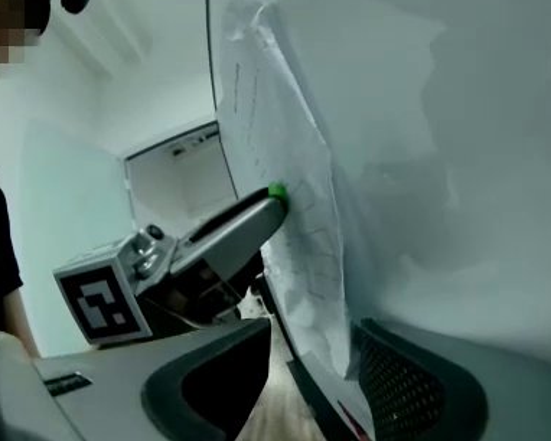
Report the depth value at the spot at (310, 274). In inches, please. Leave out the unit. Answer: 6.8
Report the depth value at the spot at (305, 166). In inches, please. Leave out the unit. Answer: 4.6
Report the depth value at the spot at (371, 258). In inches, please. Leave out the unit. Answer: 3.4
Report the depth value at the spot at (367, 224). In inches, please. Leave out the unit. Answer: 3.2
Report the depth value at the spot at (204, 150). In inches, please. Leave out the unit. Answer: 128.9
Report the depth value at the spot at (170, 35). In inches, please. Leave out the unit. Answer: 68.9
